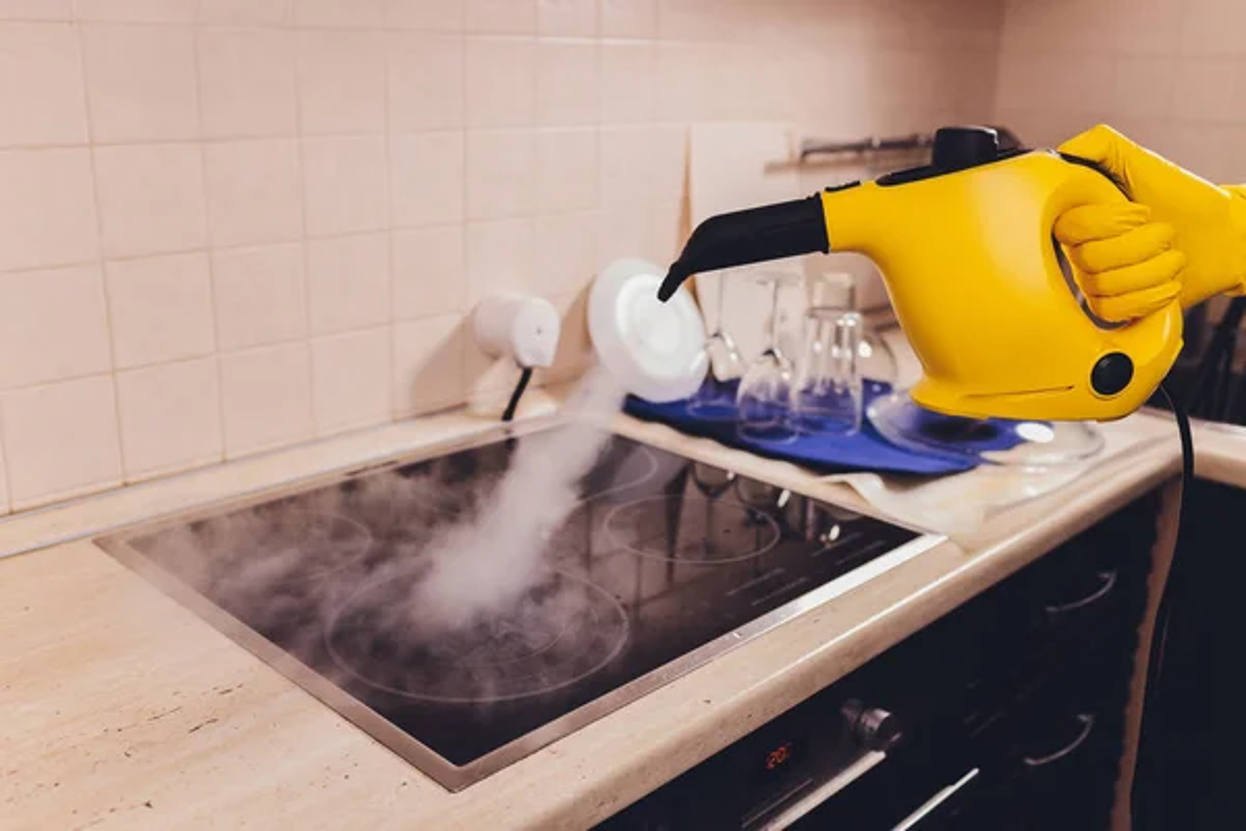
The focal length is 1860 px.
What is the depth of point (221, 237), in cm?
153.0
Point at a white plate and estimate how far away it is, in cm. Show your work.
Pixel: (646, 333)
Edge pixels: (607, 269), (686, 397)
Size in pixels = √((686 − 607)² + (397 − 269)²) = 150 px
Physical size ≈ 14.7 cm
Depth = focal length × physical size ÷ size in pixels = 1860 × 14.7 ÷ 150 = 182.3 cm
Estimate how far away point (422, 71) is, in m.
1.634
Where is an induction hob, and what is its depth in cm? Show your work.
Pixel: (555, 642)
Edge pixels: (106, 549), (929, 543)
Size in pixels = √((929 − 106)² + (549 − 543)²) = 823 px
Physical size ≈ 62.1 cm
Depth = focal length × physical size ÷ size in pixels = 1860 × 62.1 ÷ 823 = 140.3 cm
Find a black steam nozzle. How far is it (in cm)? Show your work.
Pixel: (750, 239)
Edge pixels: (667, 271), (823, 215)
Size in pixels = √((823 − 667)² + (271 − 215)²) = 166 px
Physical size ≈ 11.3 cm
Depth = focal length × physical size ÷ size in pixels = 1860 × 11.3 ÷ 166 = 126.6 cm
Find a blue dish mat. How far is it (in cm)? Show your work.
Pixel: (808, 447)
Edge pixels: (626, 406), (970, 464)
Size in pixels = √((970 − 626)² + (464 − 406)²) = 349 px
Physical size ≈ 31.4 cm
Depth = focal length × physical size ÷ size in pixels = 1860 × 31.4 ÷ 349 = 167.3 cm
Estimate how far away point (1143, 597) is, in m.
1.810
